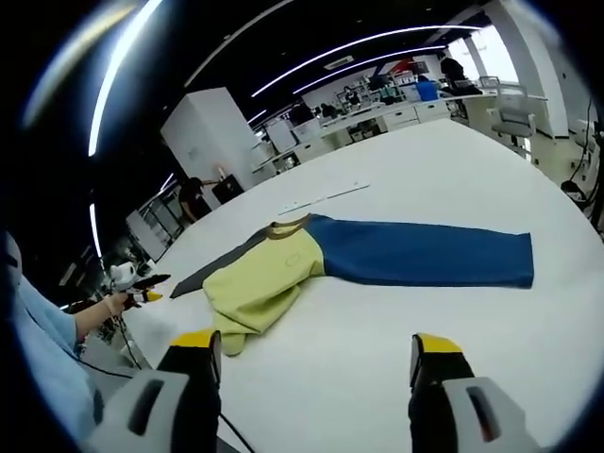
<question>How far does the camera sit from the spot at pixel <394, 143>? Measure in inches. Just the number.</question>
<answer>26.9</answer>
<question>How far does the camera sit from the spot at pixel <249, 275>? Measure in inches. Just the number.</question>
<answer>15.7</answer>
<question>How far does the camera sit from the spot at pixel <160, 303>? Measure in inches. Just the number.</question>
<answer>23.8</answer>
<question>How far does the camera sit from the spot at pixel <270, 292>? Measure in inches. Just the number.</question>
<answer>11.5</answer>
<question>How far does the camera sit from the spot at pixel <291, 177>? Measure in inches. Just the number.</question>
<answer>38.4</answer>
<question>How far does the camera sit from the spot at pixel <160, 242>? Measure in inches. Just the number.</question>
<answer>180.0</answer>
